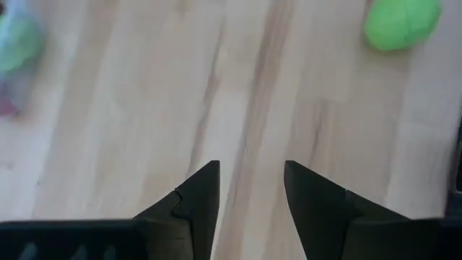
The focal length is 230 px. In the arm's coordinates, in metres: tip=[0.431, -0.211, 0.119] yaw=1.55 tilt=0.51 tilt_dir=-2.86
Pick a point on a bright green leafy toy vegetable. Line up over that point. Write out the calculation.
Bright green leafy toy vegetable: at (401, 21)
Spot straight below the gripper: (264, 168)
Gap right in the picture ≈ 0.113 m
Gap up in the picture ≈ 0.115 m
Picture right, in the arm's axes = (cos(yaw), sin(yaw)) = (cos(1.55), sin(1.55)) = (0.021, 1.000)
Picture up, in the arm's axes = (-sin(yaw), cos(yaw)) = (-1.000, 0.021)
Move = gap right × picture right + gap up × picture up = 0.113 × (0.021, 1.000) + 0.115 × (-1.000, 0.021) = (-0.113, 0.115) m
Target = tip + move = (0.431, -0.211) + (-0.113, 0.115) = (0.318, -0.096) m
Distance to move = √((-0.113)² + 0.115²) = 0.161 m
Lined up already (within 0.02 m)? 0.161 ≥ 0.02, so no
